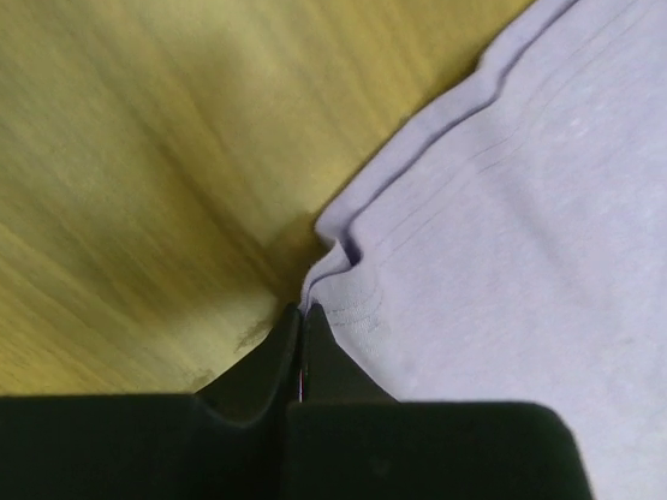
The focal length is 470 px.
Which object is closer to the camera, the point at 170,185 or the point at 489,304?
the point at 170,185

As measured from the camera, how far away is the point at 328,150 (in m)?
0.15

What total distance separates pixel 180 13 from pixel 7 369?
0.12m

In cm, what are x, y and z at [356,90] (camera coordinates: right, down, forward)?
(0.7, -5.0, 14.9)

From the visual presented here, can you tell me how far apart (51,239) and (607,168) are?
0.644 feet

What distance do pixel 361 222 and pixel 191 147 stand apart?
0.06 m

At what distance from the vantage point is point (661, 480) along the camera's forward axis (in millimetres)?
266

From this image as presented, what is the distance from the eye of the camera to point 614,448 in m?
0.24

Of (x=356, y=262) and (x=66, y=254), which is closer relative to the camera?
(x=66, y=254)

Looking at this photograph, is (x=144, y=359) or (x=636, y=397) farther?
(x=636, y=397)

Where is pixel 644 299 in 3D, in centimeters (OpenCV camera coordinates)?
(13.9, 2.2, 21.0)

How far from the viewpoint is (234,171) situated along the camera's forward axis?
0.477 ft

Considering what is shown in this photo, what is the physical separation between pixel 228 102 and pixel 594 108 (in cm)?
13.0

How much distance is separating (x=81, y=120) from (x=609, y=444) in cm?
27.4

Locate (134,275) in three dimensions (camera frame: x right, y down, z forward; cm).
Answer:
(-6.3, 0.8, 14.6)

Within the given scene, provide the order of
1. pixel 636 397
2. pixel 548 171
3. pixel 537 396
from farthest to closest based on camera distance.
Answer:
pixel 636 397 > pixel 537 396 > pixel 548 171

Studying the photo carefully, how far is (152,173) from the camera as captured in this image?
0.14 meters

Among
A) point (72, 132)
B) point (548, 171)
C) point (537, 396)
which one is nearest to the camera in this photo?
point (72, 132)

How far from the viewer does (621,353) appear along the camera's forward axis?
0.22 meters

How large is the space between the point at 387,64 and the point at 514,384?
0.465ft

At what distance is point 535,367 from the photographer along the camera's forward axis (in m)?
0.20

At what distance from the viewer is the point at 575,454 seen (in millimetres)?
31

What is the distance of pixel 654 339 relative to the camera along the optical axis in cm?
22.0
